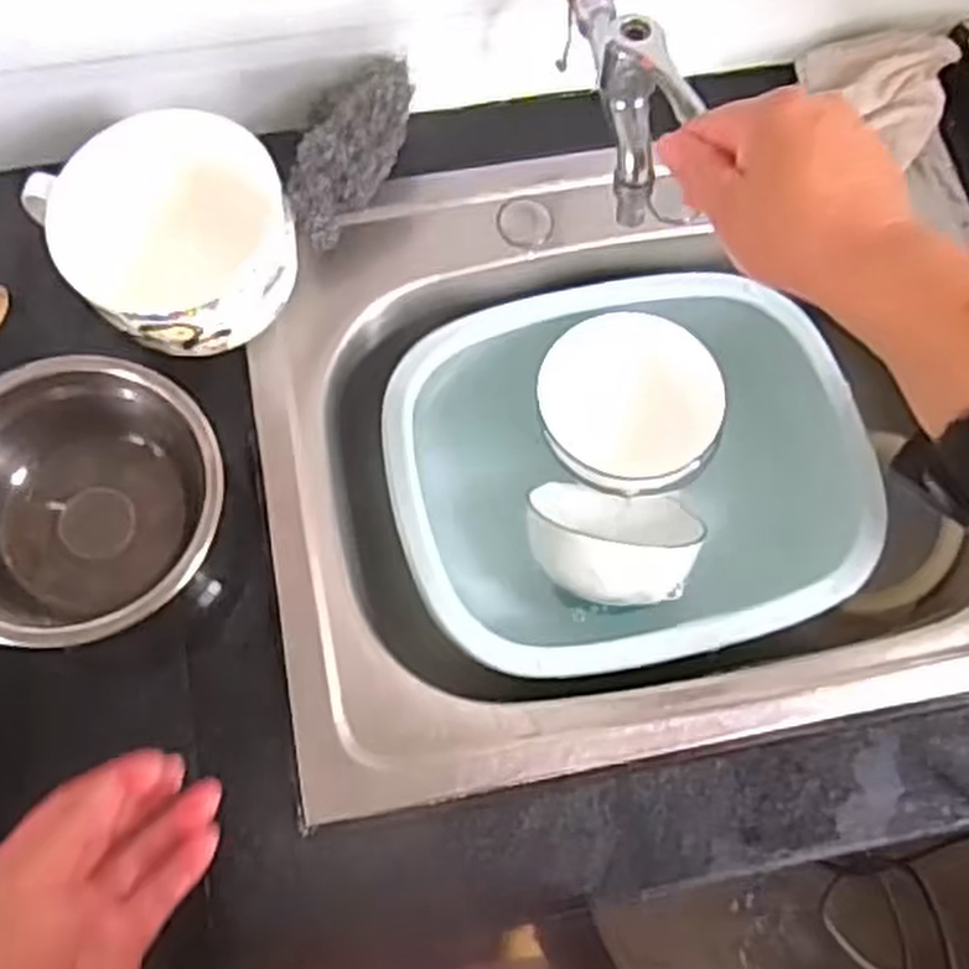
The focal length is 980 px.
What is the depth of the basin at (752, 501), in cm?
65.8
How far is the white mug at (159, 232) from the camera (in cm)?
56.1
